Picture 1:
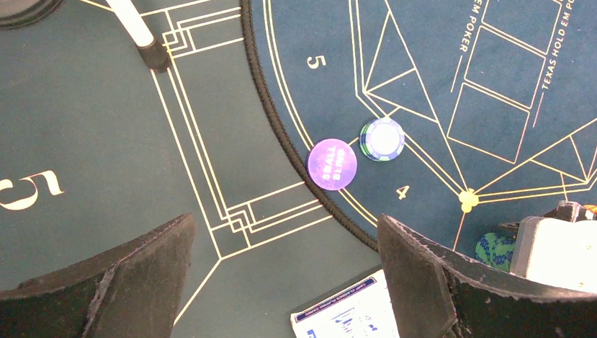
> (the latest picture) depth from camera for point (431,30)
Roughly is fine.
31 centimetres
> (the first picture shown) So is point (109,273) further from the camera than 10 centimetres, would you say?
no
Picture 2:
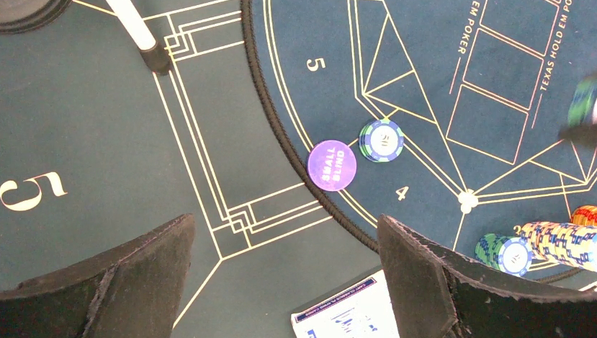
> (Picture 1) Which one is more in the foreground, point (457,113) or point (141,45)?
point (141,45)
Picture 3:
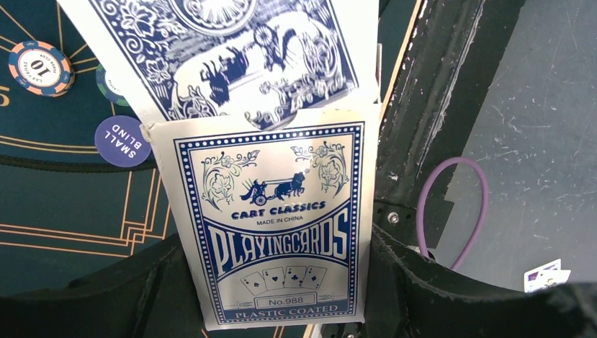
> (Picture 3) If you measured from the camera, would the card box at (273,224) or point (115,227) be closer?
the card box at (273,224)
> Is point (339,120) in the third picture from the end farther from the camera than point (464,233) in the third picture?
no
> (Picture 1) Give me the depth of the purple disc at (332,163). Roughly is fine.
28 centimetres
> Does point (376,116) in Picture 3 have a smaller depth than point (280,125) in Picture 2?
yes
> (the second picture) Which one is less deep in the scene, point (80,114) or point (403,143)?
point (80,114)
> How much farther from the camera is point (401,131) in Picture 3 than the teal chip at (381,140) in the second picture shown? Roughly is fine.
5 centimetres
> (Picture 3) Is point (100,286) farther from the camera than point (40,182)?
no
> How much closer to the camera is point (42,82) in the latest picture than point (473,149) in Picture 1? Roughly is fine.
7 centimetres
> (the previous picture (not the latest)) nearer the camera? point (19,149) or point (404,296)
point (404,296)
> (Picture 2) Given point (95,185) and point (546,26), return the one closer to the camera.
point (95,185)
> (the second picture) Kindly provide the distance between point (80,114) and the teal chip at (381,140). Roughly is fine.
26 centimetres
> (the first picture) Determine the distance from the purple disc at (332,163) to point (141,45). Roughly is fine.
18 centimetres
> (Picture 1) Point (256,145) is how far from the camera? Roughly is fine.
28 centimetres
